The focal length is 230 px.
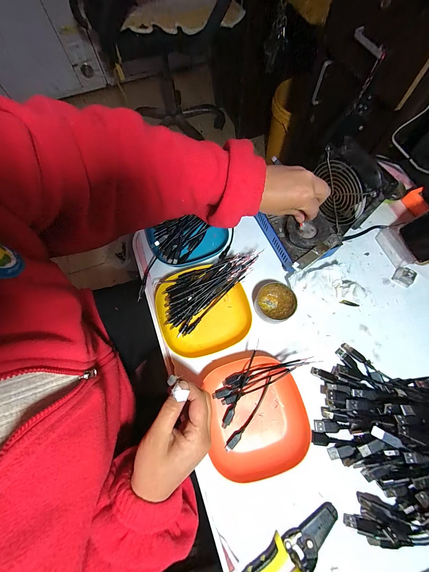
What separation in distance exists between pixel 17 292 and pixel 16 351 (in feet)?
0.172

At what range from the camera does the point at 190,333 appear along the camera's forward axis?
0.370m

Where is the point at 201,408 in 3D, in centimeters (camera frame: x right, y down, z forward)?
(-1.5, 13.6, 25.6)

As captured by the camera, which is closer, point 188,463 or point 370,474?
point 188,463

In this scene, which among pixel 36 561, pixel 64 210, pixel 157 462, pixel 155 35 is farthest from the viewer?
pixel 155 35

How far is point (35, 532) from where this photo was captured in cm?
17.1

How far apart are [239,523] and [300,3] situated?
1149 millimetres

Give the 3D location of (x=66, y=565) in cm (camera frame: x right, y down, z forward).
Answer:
(-11.5, 21.8, 18.0)

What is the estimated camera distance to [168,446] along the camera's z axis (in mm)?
238

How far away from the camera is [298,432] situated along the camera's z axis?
0.309 metres

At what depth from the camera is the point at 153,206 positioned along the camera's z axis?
31.4cm

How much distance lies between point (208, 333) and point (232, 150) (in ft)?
0.873

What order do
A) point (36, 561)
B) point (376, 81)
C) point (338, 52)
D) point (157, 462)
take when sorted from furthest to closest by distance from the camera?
point (338, 52)
point (376, 81)
point (157, 462)
point (36, 561)

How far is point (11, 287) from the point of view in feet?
0.654

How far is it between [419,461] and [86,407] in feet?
1.307

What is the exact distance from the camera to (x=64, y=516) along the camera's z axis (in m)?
0.192

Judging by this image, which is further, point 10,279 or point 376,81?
point 376,81

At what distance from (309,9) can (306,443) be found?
3.227 feet

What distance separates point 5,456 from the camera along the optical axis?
15.8cm

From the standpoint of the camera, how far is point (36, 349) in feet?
0.664

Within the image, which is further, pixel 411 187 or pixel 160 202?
pixel 411 187

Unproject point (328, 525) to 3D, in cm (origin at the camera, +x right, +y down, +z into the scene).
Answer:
(13.9, 29.3, 28.2)
